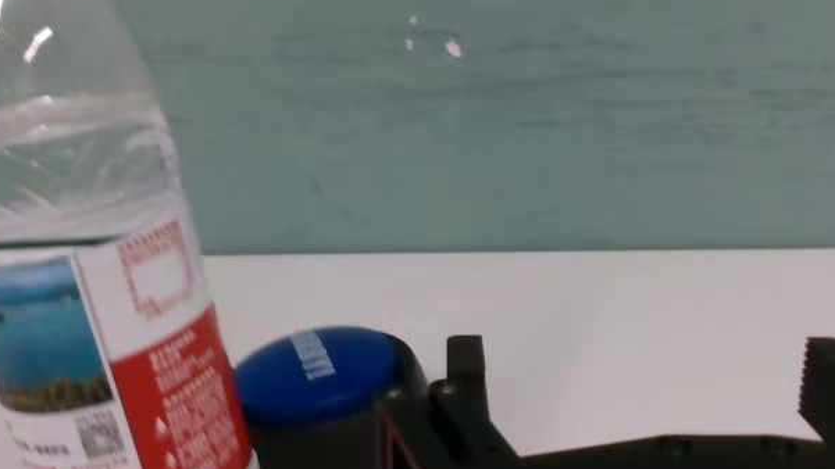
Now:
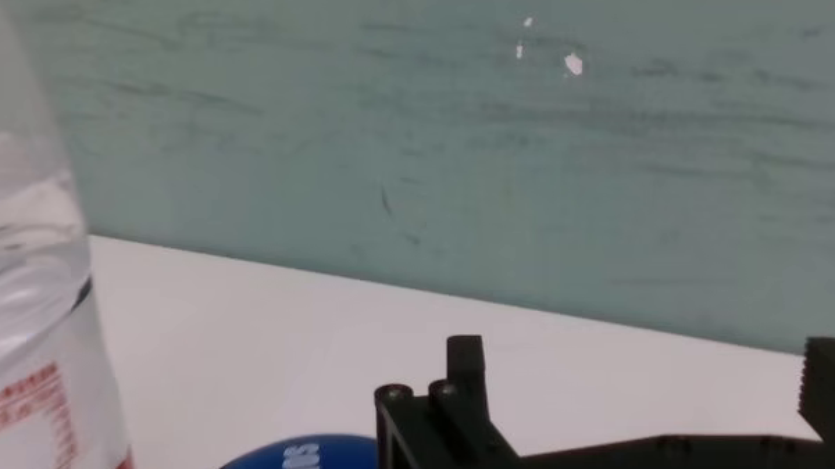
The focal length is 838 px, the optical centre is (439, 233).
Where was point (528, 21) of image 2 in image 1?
[413, 18]
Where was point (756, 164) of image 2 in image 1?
[600, 109]
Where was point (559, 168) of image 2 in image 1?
[453, 134]
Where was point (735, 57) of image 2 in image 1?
[573, 29]
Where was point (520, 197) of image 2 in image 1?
[425, 163]
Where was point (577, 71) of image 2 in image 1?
[457, 54]
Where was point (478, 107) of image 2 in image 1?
[382, 94]
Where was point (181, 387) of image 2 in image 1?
hidden
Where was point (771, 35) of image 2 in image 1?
[597, 9]
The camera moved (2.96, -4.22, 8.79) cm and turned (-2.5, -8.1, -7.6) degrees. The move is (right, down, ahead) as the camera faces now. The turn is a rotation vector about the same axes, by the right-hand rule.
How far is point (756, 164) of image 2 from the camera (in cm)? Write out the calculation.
Same point in image 1: (600, 109)
Lens distortion: small
Without the rotation = (600, 109) rotated by (2.5, 8.1, 7.6) degrees = (747, 97)
Shift in y = 97 - 164 = -67 px
Pixels from centre = 97 - 233 = -136 px
Depth = (focal length · move down - pixels from centre · move ahead) / shift = (838 · (-4.22) - (-136) · 8.79) / (-67) = (-3536.36 - (-1195.44)) / (-67) = -2340.92 / (-67) = 34.9 cm
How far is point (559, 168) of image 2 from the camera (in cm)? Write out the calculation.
Same point in image 1: (453, 134)
Lens distortion: small
Without the rotation = (453, 134) rotated by (2.5, 8.1, 7.6) degrees = (588, 106)
Shift in y = 106 - 168 = -62 px
Pixels from centre = 106 - 233 = -127 px
Depth = (focal length · move down - pixels from centre · move ahead) / shift = (838 · (-4.22) - (-127) · 8.79) / (-62) = (-3536.36 - (-1116.33)) / (-62) = -2420.03 / (-62) = 39.0 cm
